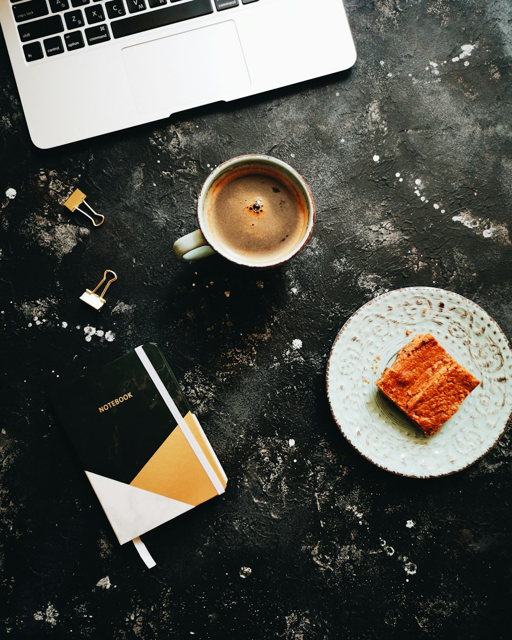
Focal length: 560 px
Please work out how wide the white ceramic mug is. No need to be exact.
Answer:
0.09 m
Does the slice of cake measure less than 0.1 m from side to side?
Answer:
Yep
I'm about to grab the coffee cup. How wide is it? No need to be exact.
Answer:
0.10 m
